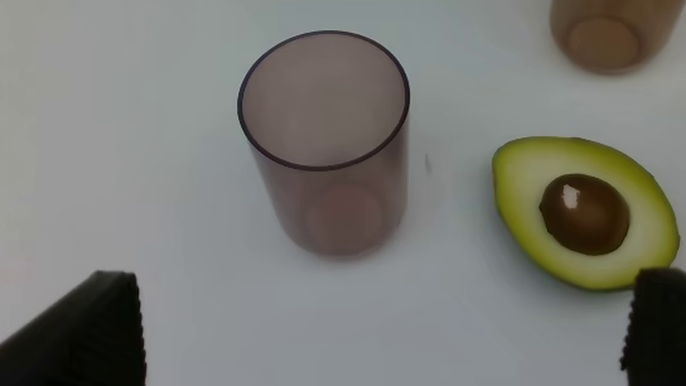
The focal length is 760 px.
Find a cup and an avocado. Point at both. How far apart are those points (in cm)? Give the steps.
Cup: pixel (323, 100), depth ≈ 37.3 cm
Avocado: pixel (592, 217), depth ≈ 33.8 cm
Difference in the image plane ≈ 13.0 cm
Depth difference = 37.3 - 33.8 = 3.5 cm
Straight-line distance = √(difference in the image plane² + depth difference²) = √(13.0² + 3.5²) = 13.5 cm
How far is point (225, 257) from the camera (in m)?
0.387
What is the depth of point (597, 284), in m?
0.336
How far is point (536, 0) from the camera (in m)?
0.474
